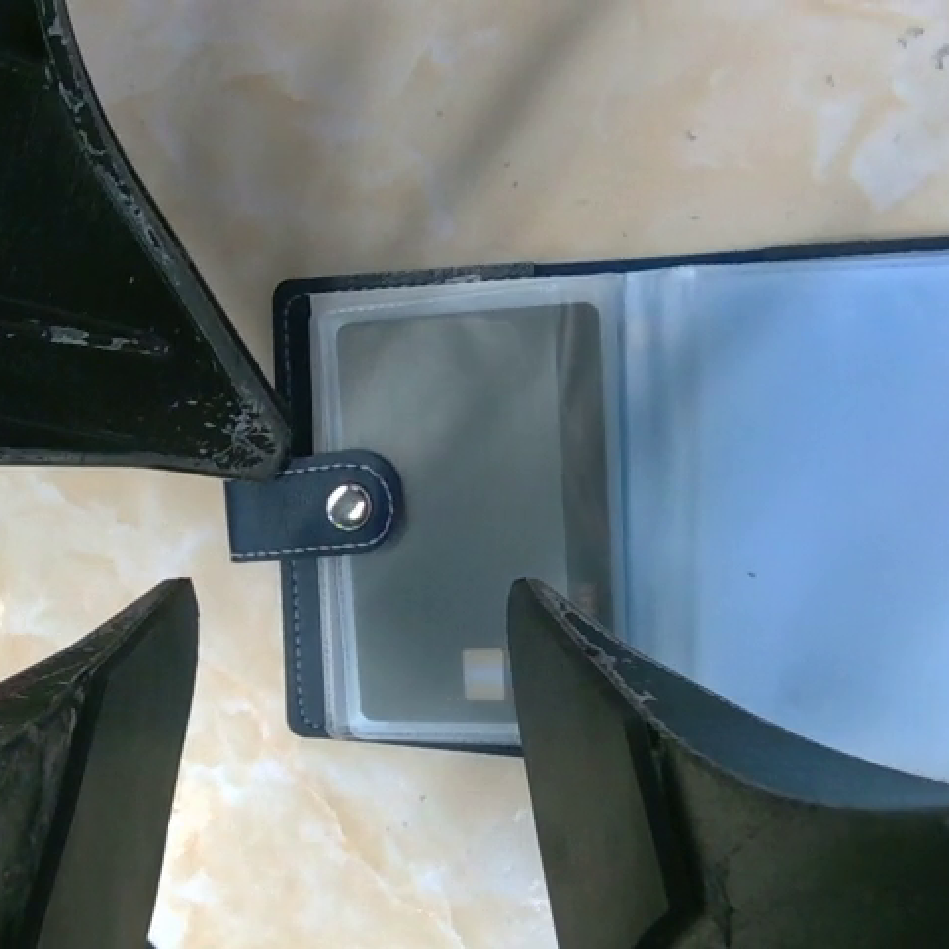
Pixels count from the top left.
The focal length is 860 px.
Which side of the card holder near (801,497) would you tap to send it toward the middle of the picture, left or right?
=> right
If the photo were rotated 360 degrees, which side would the card holder near (801,497) end up on, right or left?
=> right
